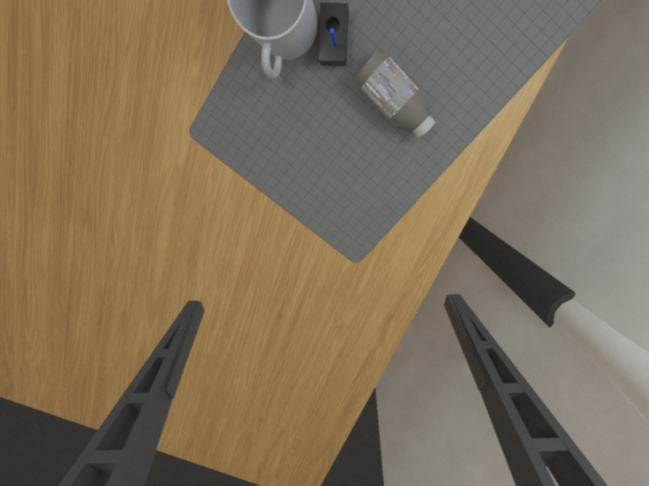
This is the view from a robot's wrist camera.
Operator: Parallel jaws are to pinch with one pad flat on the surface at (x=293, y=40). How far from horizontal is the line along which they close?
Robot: 0°
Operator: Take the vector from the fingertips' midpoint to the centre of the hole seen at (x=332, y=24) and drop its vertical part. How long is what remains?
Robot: 0.203 m
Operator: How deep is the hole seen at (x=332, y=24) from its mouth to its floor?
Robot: 0.020 m
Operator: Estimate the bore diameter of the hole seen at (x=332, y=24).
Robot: 0.018 m
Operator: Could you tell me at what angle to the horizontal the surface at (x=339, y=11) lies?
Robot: 0°
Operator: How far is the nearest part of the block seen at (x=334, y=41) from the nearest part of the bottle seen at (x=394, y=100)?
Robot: 0.024 m
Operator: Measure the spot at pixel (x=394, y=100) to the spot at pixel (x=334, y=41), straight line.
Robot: 0.105 m
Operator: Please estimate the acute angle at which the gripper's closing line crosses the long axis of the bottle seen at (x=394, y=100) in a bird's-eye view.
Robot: 45°
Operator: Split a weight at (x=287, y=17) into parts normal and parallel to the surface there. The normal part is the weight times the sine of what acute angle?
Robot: 90°
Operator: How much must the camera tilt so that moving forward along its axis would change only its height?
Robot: 20°
